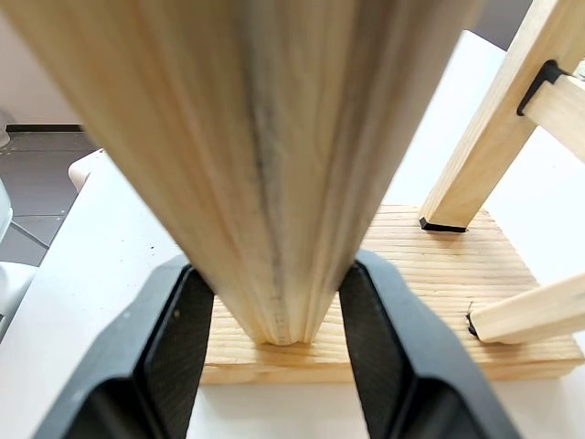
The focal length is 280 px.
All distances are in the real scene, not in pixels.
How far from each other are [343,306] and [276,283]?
0.084 ft

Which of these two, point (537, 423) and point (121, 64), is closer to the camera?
point (121, 64)

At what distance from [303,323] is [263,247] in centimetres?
5.9

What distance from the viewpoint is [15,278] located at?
19.1cm

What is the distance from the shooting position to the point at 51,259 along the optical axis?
20.1cm

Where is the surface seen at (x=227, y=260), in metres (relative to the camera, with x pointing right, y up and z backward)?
(-0.014, -0.006, -0.066)

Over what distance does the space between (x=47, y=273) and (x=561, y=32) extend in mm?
325

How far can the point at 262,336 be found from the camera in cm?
12.2

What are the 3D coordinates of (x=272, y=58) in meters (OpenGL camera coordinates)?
(-0.002, 0.021, -0.033)

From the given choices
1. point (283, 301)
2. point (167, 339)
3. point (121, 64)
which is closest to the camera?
point (121, 64)

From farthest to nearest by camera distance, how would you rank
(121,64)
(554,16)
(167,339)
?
1. (554,16)
2. (167,339)
3. (121,64)

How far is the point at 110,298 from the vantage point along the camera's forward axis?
7.12 inches

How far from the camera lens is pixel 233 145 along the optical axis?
0.136 feet

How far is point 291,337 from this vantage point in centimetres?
12.4

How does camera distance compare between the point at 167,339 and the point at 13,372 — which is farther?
the point at 13,372

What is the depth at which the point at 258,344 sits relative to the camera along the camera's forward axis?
135mm

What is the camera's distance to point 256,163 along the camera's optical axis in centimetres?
4.4

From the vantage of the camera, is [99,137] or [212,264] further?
[212,264]

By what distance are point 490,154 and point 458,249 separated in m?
0.06

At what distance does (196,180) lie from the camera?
0.05 meters

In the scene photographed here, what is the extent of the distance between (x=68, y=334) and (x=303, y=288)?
0.548ft

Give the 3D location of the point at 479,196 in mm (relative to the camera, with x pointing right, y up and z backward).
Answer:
(128, 26, -184)

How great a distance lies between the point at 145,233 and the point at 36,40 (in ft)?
0.66
